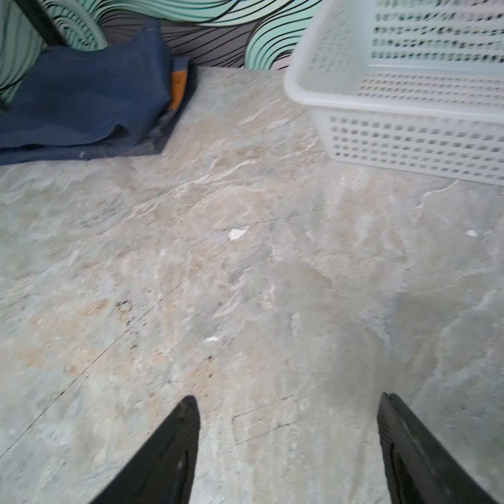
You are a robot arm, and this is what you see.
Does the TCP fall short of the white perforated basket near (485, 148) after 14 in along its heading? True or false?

False

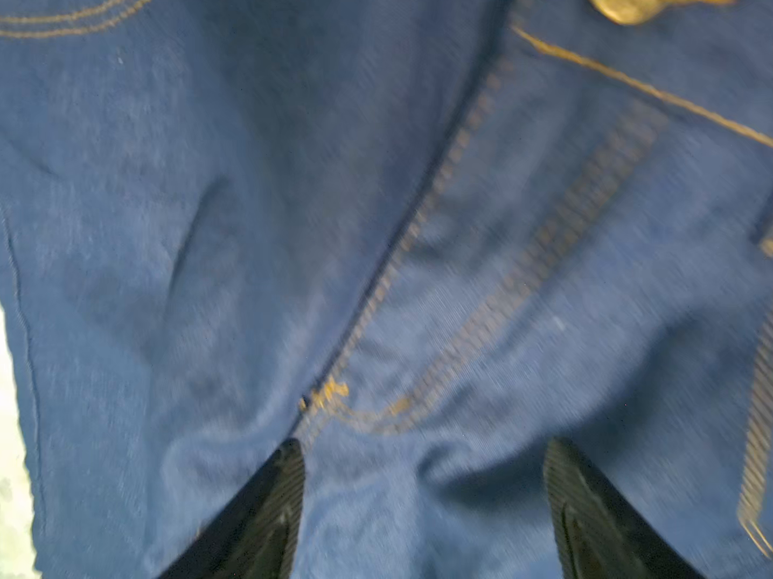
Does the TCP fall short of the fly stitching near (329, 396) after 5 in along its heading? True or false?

False

